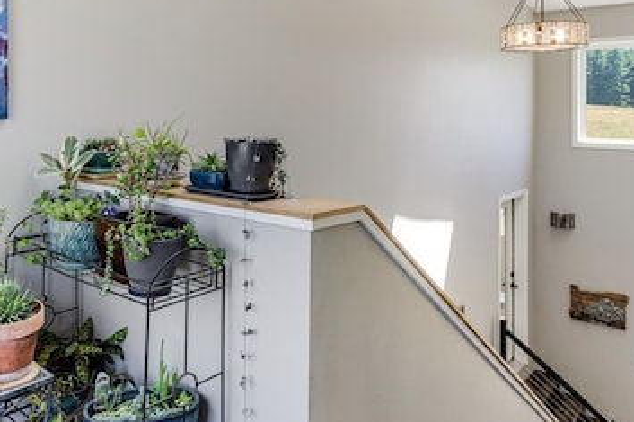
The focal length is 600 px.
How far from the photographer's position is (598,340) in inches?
313

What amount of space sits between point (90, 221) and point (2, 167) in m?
0.57

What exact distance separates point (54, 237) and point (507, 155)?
6.00m

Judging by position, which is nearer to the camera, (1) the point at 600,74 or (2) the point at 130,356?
(2) the point at 130,356

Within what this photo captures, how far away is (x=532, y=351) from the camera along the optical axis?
8.17 m

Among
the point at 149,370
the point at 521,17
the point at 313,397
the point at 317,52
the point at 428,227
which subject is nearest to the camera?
the point at 313,397

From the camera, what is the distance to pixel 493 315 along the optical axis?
7020 mm

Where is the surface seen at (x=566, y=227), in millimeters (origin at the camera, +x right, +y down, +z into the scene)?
(2997, 174, 7956)

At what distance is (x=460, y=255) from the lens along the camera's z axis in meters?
6.10

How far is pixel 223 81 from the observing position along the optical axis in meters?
3.28

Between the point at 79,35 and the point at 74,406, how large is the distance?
154cm

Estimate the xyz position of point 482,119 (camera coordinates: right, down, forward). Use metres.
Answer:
(1.65, -0.95, 6.41)

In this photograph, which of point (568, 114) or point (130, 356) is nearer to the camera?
point (130, 356)

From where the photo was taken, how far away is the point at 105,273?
195 cm

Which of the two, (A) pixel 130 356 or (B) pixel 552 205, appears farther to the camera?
(B) pixel 552 205

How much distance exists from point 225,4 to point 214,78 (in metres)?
0.42

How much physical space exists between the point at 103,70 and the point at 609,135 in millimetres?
6731

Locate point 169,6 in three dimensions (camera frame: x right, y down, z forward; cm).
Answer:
(-74, -103, 291)

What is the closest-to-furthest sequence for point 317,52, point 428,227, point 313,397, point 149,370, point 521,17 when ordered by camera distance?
point 313,397
point 149,370
point 317,52
point 428,227
point 521,17

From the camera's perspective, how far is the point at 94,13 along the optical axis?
253cm

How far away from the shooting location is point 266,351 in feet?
6.29

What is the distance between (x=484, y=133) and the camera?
6.47 meters

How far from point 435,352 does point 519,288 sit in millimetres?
5854
